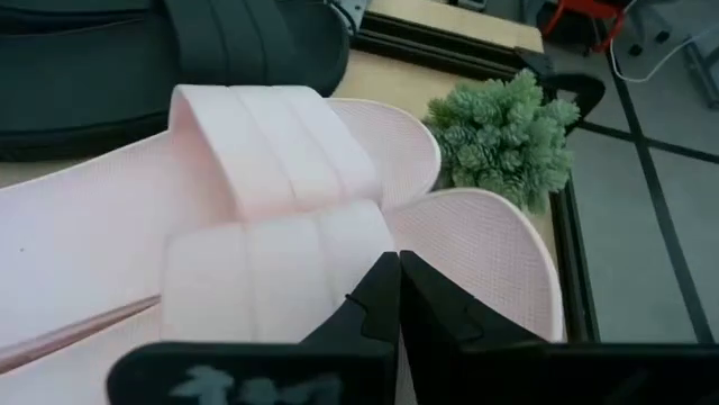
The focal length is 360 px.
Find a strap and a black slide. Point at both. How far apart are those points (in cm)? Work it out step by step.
Strap: pixel (230, 32), depth ≈ 21.1 cm
Black slide: pixel (91, 78), depth ≈ 21.8 cm
Difference across the image ≈ 9.1 cm
Depth difference = 21.8 - 21.1 = 0.7 cm
Distance = √(difference across the image² + depth difference²) = √(9.1² + 0.7²) = 9.1 cm
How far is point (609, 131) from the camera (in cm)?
185.2
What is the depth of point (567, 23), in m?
2.078
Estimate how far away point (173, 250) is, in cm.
12.3
